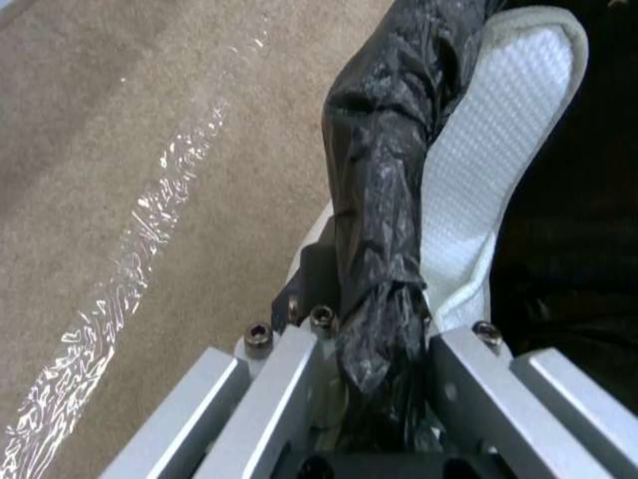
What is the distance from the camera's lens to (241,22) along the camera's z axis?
505mm

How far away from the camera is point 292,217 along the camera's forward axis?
42.7 centimetres

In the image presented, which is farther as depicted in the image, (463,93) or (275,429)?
(463,93)

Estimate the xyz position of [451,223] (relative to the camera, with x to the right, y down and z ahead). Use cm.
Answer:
(7.7, -0.7, 18.7)

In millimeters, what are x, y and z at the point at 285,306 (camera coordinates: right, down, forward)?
(-12, 18, 118)

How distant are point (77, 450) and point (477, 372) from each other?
13.90 inches

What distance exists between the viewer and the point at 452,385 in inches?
3.38

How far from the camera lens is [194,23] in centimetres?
47.7

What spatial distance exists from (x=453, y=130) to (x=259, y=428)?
13.4 cm

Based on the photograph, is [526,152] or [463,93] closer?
[463,93]

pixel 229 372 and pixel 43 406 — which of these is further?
pixel 43 406

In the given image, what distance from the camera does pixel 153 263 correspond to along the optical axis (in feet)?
1.174

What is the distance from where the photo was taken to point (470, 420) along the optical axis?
0.080 meters

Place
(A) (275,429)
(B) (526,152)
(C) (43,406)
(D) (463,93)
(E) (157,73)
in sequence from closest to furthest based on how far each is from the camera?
1. (A) (275,429)
2. (D) (463,93)
3. (B) (526,152)
4. (C) (43,406)
5. (E) (157,73)

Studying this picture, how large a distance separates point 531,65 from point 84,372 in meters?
0.391

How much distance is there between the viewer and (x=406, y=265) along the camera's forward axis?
94 millimetres

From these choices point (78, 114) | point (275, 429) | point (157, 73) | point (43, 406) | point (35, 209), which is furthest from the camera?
point (157, 73)

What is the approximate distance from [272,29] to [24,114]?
0.336 m

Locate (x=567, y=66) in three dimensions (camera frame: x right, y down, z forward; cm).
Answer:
(11.2, -5.8, 14.6)

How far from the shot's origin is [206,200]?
398 mm

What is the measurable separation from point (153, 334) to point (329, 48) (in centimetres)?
42.5

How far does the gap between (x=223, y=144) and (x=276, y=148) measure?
0.231ft

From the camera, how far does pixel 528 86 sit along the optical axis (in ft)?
0.484
